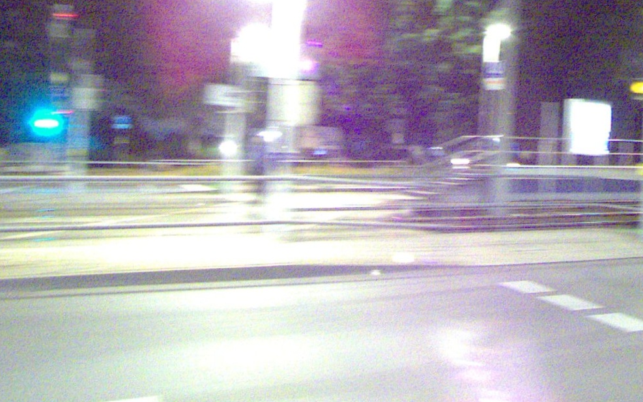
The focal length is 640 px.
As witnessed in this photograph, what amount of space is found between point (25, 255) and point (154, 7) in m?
30.6

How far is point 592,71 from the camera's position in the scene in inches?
1364

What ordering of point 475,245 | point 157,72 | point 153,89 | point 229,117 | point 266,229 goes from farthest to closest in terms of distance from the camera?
point 229,117 → point 153,89 → point 157,72 → point 266,229 → point 475,245

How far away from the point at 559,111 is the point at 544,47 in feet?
15.5

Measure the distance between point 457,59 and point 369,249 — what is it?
2638cm

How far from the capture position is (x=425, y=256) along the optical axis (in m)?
7.81

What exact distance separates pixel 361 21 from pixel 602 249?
1155 inches

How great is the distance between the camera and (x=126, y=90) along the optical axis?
38164mm

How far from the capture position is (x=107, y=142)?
40235 mm

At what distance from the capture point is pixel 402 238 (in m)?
9.25

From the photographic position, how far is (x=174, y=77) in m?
36.4

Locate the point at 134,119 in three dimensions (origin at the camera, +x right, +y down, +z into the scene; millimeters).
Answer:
(-11619, -4927, 40708)

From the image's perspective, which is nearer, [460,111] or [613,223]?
[613,223]

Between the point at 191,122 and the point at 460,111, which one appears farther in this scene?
the point at 191,122

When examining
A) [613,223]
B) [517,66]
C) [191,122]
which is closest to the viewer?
[613,223]

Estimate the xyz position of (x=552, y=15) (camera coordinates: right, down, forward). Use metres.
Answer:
(17.58, -13.46, 46.66)

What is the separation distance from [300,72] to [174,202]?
6.88 meters

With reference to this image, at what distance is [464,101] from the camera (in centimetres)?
3196

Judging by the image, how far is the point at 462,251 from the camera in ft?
27.3

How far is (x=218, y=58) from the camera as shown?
36633 mm

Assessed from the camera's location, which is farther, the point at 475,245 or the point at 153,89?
the point at 153,89

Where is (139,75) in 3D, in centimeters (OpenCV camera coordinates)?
(-1000, -668, 3585)

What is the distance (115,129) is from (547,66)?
3109 cm
